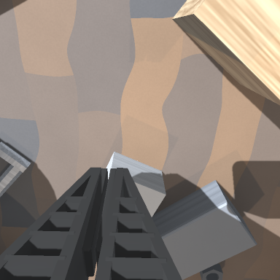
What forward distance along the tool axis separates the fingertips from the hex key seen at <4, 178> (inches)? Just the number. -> 1.3
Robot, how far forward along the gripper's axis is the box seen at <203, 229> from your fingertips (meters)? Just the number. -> 0.018
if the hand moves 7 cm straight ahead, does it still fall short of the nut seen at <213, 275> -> Nope
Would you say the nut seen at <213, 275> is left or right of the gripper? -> right
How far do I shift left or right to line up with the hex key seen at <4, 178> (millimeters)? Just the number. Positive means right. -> -59
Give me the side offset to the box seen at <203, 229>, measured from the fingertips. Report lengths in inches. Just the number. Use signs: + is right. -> 1.7
